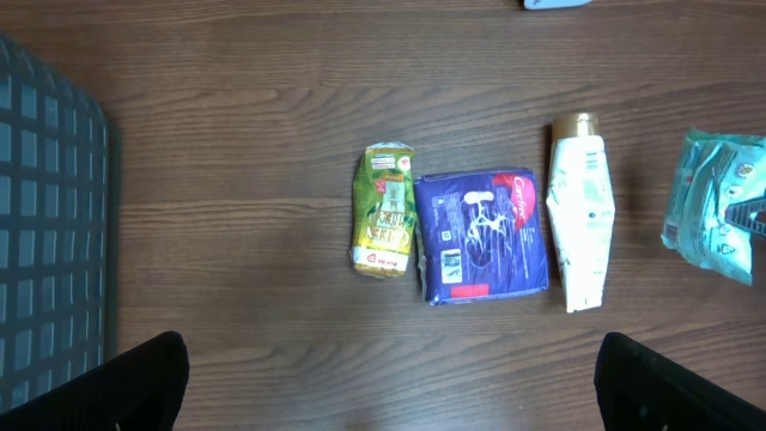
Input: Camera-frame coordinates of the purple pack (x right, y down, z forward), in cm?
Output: 9.5, 4.5, 37.6
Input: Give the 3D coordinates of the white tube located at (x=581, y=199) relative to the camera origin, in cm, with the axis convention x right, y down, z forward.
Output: 20.9, -1.9, 41.3
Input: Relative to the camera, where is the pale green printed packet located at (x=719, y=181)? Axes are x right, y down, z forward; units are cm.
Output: 28.4, -3.0, 32.6
